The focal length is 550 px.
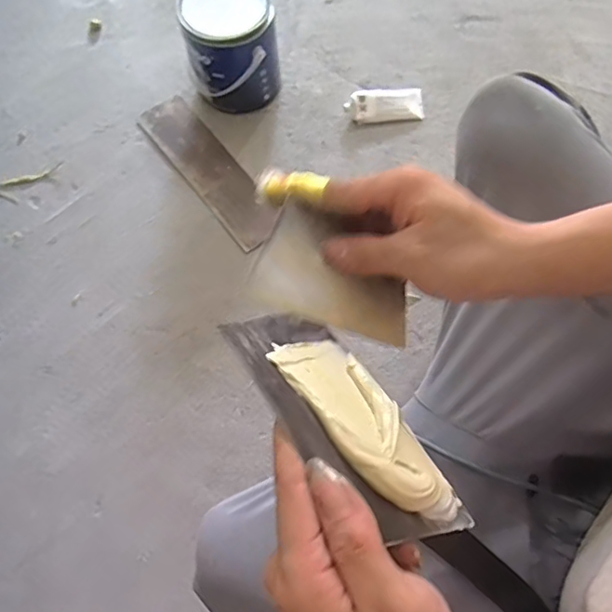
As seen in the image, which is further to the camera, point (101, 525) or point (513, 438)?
point (101, 525)

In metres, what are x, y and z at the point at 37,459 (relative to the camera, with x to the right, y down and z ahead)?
(-0.375, 0.218, 0.797)

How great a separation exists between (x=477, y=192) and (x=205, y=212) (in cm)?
55.0

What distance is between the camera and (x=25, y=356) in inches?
33.69

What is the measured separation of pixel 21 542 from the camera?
29.85 inches

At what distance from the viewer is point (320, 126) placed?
0.973 metres

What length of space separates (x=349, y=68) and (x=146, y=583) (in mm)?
894

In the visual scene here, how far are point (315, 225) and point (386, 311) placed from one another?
7.0 cm

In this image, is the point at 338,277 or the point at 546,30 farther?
the point at 546,30

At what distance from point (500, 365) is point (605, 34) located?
894mm

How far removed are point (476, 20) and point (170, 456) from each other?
0.944 metres

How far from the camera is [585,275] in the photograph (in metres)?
0.310

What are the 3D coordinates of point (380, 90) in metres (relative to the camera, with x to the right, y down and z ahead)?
(0.134, -0.372, 0.969)

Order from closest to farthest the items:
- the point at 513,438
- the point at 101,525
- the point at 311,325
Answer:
1. the point at 311,325
2. the point at 513,438
3. the point at 101,525

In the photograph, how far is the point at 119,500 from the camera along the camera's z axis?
2.526 ft

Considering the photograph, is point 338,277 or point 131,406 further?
point 131,406

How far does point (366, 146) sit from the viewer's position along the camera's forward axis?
965 millimetres

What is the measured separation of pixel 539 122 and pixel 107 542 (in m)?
0.725

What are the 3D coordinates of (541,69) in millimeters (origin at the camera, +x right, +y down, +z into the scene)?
(446, -442, 1022)

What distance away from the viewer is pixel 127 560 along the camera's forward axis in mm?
736

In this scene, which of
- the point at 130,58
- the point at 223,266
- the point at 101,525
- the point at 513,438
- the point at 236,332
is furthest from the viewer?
the point at 130,58

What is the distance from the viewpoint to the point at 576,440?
0.440m

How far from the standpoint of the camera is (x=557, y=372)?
0.435 meters
